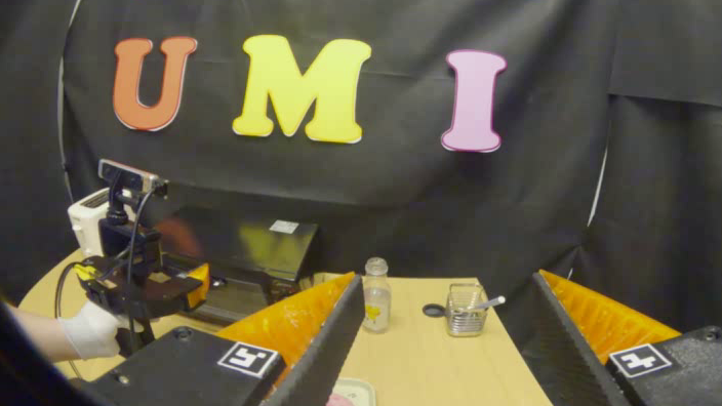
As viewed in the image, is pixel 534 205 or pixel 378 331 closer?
pixel 378 331

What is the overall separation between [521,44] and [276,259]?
0.726 meters

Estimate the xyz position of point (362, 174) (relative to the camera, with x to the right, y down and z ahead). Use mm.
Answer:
(2, -70, 759)

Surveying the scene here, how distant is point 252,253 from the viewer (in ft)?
1.718

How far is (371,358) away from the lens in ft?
1.767

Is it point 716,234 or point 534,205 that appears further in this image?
point 534,205

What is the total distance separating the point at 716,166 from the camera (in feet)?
1.215

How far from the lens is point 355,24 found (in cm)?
66.1

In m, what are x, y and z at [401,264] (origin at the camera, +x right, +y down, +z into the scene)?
(0.094, 0.174, 0.833)

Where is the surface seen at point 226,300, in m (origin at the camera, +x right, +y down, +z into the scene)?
(-0.234, 0.188, 0.515)

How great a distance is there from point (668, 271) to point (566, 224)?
336 mm

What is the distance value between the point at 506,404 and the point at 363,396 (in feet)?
0.710

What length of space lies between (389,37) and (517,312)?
0.929 m

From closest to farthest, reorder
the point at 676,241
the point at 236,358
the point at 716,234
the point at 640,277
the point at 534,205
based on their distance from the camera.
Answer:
the point at 236,358, the point at 716,234, the point at 676,241, the point at 640,277, the point at 534,205

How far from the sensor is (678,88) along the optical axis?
17.43 inches

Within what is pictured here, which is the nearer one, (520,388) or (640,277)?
(520,388)

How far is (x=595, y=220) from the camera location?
75.0 centimetres

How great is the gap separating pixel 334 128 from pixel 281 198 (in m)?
0.219

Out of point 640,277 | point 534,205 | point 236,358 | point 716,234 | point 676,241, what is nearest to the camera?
point 236,358

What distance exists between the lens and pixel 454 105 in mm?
701

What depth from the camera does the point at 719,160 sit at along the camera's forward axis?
1.186 ft

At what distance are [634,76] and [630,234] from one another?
457mm

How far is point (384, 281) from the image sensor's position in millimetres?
564
